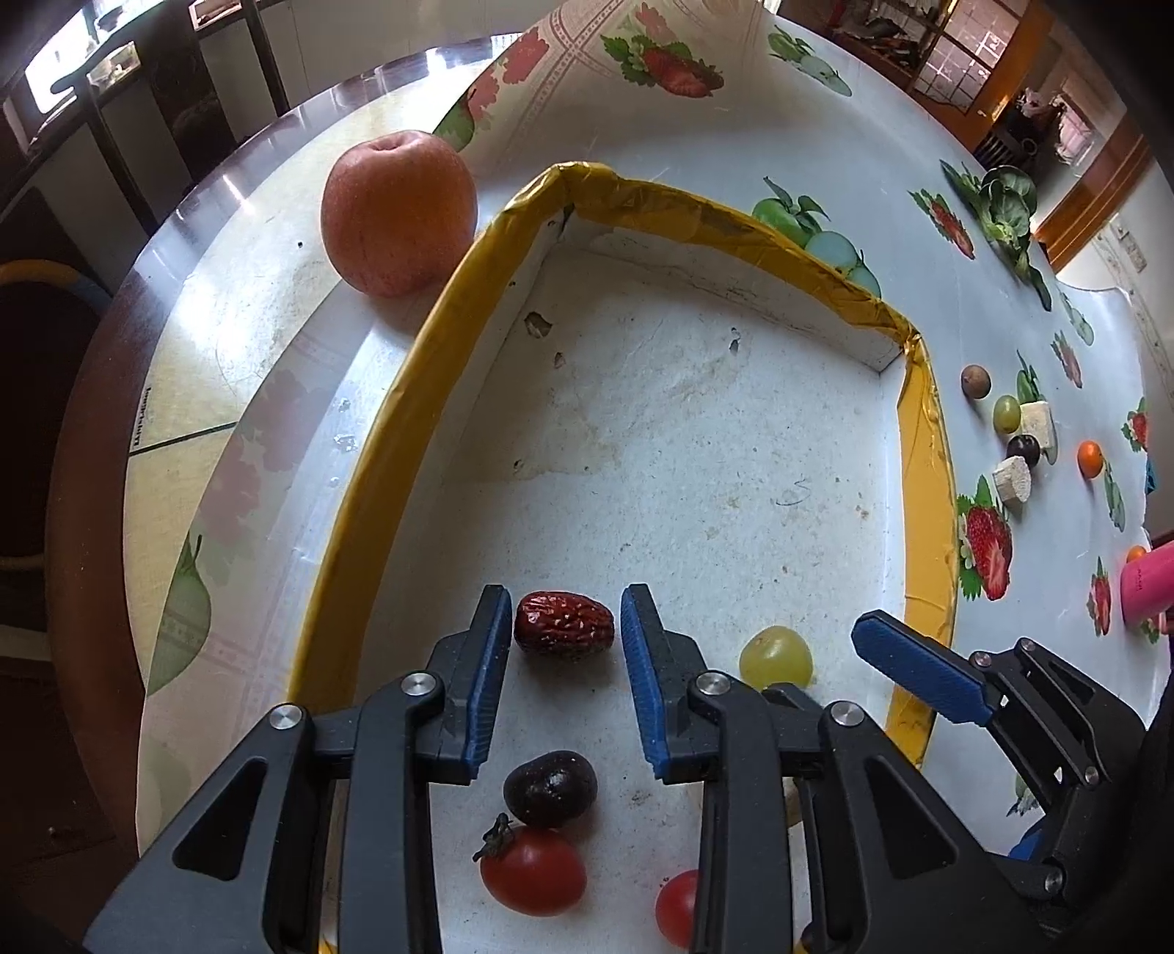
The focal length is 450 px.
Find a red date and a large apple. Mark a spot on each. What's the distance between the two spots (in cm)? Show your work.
Red date: at (563, 626), depth: about 12.2 cm
Large apple: at (398, 211), depth: about 13.5 cm
Gap across the image: about 15.1 cm
Depth gap = 13.5 - 12.2 = 1.3 cm
Distance = sqrt(gap across the image^2 + depth gap^2) = sqrt(15.1^2 + 1.3^2) = 15.2 cm
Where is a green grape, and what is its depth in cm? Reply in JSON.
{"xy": [776, 655], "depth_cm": 12.3}
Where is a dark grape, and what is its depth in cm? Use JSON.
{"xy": [551, 787], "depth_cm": 10.4}
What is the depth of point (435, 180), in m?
0.14
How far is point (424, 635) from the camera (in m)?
0.13
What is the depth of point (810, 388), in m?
0.18
